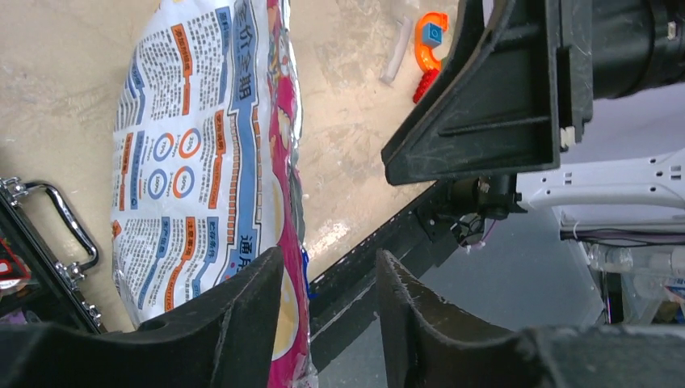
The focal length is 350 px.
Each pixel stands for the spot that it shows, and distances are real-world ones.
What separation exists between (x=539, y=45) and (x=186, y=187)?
236 mm

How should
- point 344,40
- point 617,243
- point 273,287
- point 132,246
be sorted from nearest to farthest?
point 273,287 < point 132,246 < point 344,40 < point 617,243

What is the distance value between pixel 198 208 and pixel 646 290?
3.952 feet

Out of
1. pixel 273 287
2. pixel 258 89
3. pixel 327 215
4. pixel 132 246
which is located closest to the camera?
pixel 273 287

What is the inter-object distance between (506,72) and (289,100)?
0.352 feet

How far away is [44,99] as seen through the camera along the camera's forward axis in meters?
0.367

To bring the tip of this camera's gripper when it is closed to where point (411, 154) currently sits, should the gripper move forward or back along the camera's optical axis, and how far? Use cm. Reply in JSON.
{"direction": "forward", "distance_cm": 3.2}

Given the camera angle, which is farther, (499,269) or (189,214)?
(499,269)

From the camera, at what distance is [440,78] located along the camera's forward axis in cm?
22.8

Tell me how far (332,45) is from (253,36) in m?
0.366

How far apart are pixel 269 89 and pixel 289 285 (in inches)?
4.35

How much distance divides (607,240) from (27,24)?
104.9cm

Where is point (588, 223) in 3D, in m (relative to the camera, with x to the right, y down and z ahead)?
(0.546, 0.060, 0.780)

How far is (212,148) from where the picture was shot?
0.247 meters

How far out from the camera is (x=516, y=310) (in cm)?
71.2

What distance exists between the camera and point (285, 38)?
178 millimetres

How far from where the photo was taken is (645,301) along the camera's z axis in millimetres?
978

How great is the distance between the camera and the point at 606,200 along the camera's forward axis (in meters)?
0.443

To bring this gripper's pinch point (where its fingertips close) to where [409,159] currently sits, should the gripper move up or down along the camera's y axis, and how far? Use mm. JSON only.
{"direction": "up", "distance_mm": 44}

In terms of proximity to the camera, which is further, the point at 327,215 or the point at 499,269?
the point at 499,269

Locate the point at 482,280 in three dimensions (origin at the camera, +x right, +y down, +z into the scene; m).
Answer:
(0.260, 0.160, 0.668)

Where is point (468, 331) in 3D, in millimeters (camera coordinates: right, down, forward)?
(24, 26, 68)

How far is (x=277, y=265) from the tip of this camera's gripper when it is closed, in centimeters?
2.9

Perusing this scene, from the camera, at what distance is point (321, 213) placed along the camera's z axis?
51.9cm

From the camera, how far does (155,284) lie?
9.78 inches

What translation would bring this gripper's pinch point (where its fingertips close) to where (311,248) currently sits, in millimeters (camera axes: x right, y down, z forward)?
(-46, 50, 357)

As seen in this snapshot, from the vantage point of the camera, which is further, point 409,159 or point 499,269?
point 499,269
